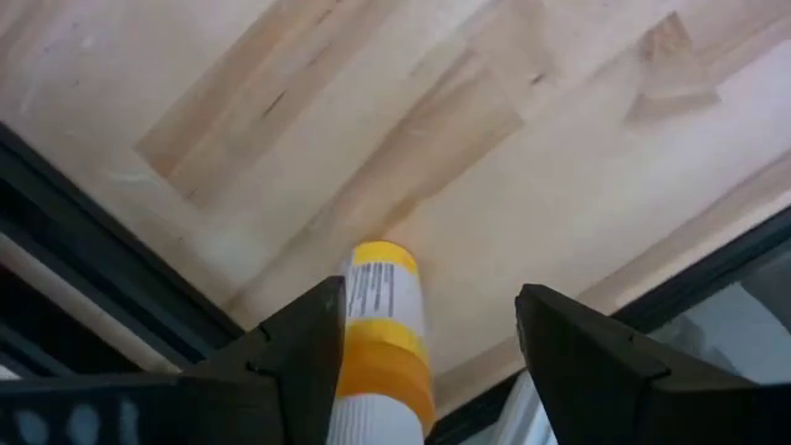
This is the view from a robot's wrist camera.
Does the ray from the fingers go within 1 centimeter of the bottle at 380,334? no
